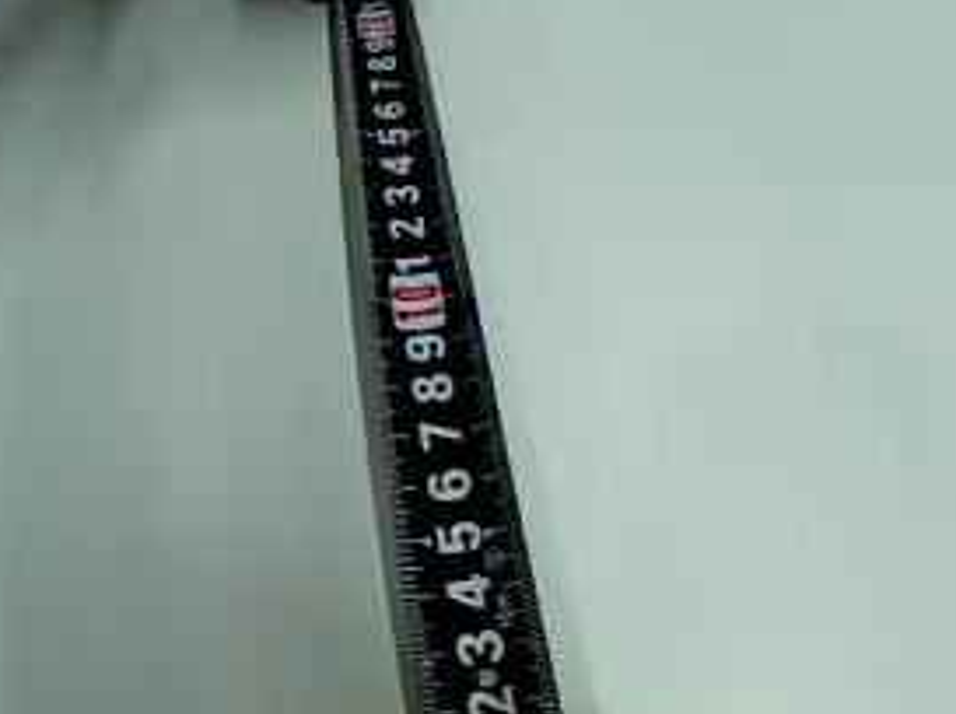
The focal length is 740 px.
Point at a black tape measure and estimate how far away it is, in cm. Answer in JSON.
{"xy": [456, 561], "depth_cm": 11.9}
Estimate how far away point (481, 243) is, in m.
0.165
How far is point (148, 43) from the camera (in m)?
0.209
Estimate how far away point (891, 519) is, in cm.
14.0
